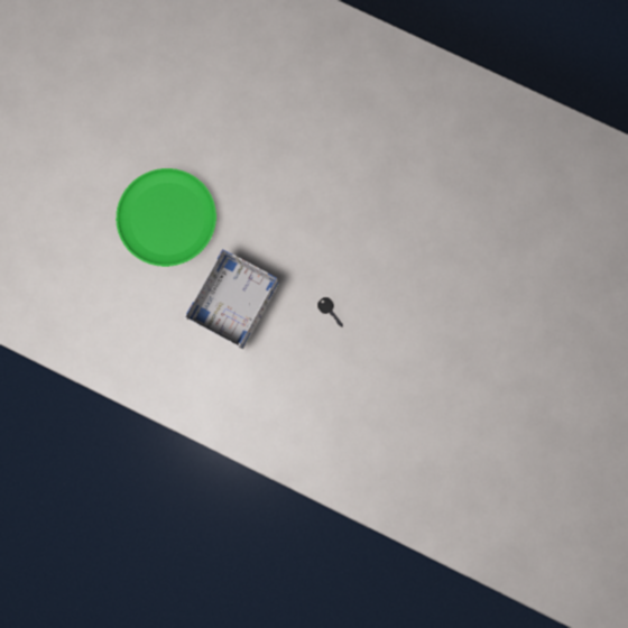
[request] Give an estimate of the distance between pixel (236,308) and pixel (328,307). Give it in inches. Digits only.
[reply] 5.7
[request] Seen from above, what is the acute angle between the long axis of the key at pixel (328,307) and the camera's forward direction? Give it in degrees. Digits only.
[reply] 40
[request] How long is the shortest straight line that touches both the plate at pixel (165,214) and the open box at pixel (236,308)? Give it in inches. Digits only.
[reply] 1.4
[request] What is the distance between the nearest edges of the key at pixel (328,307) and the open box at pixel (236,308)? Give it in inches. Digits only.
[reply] 2.7
